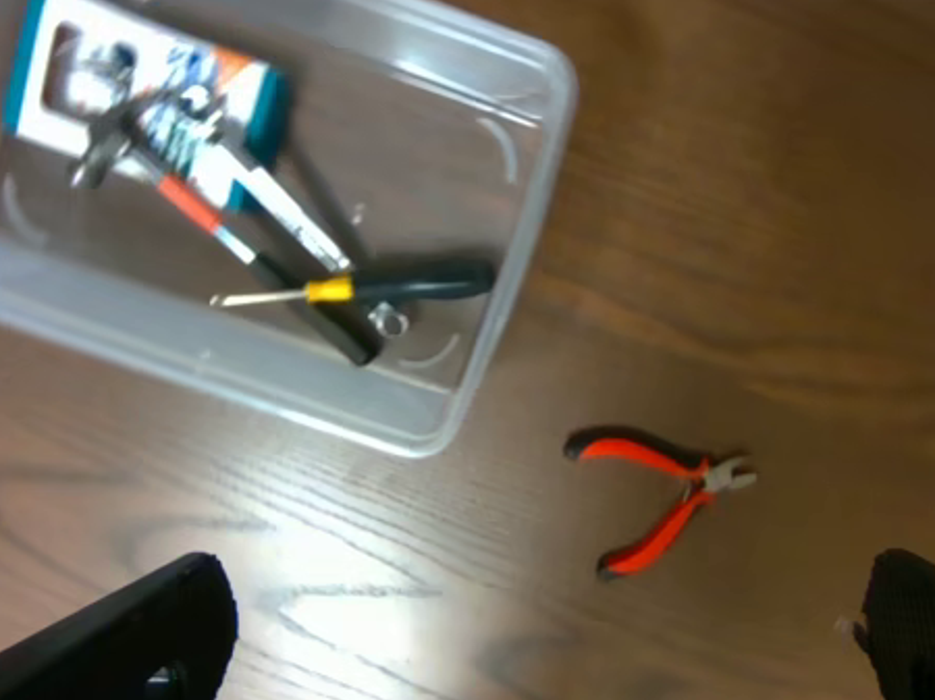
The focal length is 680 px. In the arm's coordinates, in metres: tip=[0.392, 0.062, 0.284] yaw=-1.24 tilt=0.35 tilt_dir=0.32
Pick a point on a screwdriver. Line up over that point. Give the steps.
Screwdriver: pixel (443, 279)
Going straight down, the gripper lands at: (536, 378)
Offset right in the image ≈ -0.049 m
Offset up in the image ≈ 0.056 m
Image right, in the arm's axes = (cos(yaw), sin(yaw)) = (cos(-1.24), sin(-1.24)) = (0.325, -0.946)
Image up, in the arm's axes = (-sin(yaw), cos(yaw)) = (0.946, 0.325)
Move = offset right * image right + offset up * image up = -0.049 * (0.325, -0.946) + 0.056 * (0.946, 0.325) = (0.037, 0.065) m
Goal = tip + move = (0.392, 0.062) + (0.037, 0.065) = (0.429, 0.127) m
Length of the move = sqrt(0.037^2 + 0.065^2) = 0.075 m
Already lined up (within 0.02 m)? 0.075 >= 0.02, so no
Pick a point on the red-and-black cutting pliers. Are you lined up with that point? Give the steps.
Red-and-black cutting pliers: pixel (609, 443)
Going straight down, the gripper lands at: (536, 378)
Offset right in the image ≈ 0.043 m
Offset up in the image ≈ -0.036 m
Image right, in the arm's axes = (cos(yaw), sin(yaw)) = (cos(-1.24), sin(-1.24)) = (0.325, -0.946)
Image up, in the arm's axes = (-sin(yaw), cos(yaw)) = (0.946, 0.325)
Move = offset right * image right + offset up * image up = 0.043 * (0.325, -0.946) + (-0.036) * (0.946, 0.325) = (-0.020, -0.052) m
Goal = tip + move = (0.392, 0.062) + (-0.020, -0.052) = (0.372, 0.010) m
Length of the move = sqrt((-0.020)^2 + (-0.052)^2) = 0.056 m
Lined up (within 0.02 m)? 0.056 >= 0.02, so no
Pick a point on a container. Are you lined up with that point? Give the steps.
Container: pixel (433, 94)
Going straight down, the gripper lands at: (536, 378)
Offset right in the image ≈ -0.058 m
Offset up in the image ≈ 0.158 m
Image right, in the arm's axes = (cos(yaw), sin(yaw)) = (cos(-1.24), sin(-1.24)) = (0.325, -0.946)
Image up, in the arm's axes = (-sin(yaw), cos(yaw)) = (0.946, 0.325)
Move = offset right * image right + offset up * image up = -0.058 * (0.325, -0.946) + 0.158 * (0.946, 0.325) = (0.131, 0.106) m
Goal = tip + move = (0.392, 0.062) + (0.131, 0.106) = (0.523, 0.168) m
Length of the move = sqrt(0.131^2 + 0.106^2) = 0.169 m
Lined up (within 0.02 m)? 0.169 >= 0.02, so no
